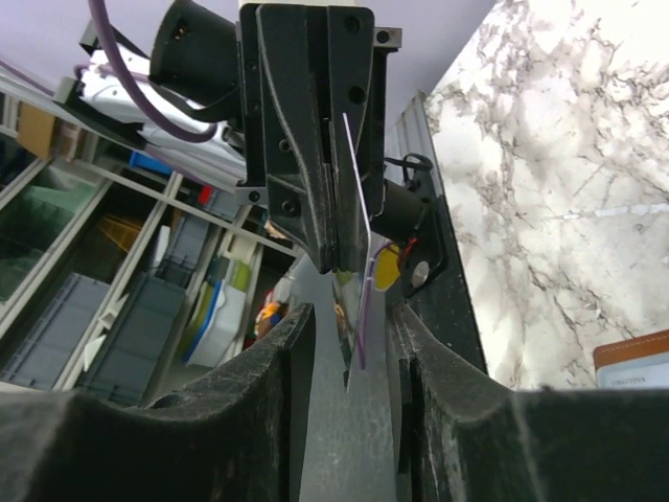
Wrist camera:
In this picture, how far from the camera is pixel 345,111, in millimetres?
Somewhere near 195 mm.
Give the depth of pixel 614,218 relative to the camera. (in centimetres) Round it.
Close to 28 cm.
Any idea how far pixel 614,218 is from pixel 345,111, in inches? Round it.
It's about 8 in.
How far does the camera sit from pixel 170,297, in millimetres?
Roughly 2296 mm from the viewpoint.
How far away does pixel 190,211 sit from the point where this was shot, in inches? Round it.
Close to 106 in.
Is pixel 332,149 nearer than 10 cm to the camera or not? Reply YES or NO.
NO
